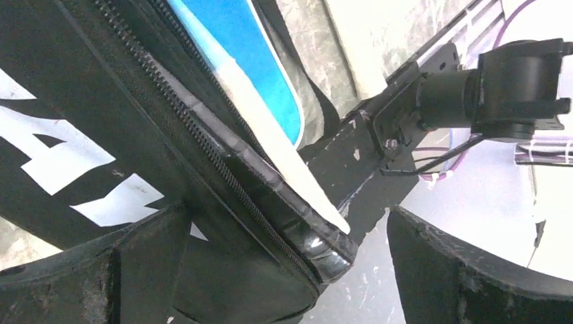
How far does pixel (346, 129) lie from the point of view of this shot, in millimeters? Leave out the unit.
337

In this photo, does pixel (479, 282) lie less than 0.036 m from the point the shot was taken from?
No

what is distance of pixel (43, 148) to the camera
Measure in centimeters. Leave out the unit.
18.2

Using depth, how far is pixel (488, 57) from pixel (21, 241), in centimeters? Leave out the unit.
38.5

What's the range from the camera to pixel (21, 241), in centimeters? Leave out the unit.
18.7

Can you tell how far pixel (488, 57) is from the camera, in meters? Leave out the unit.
0.320

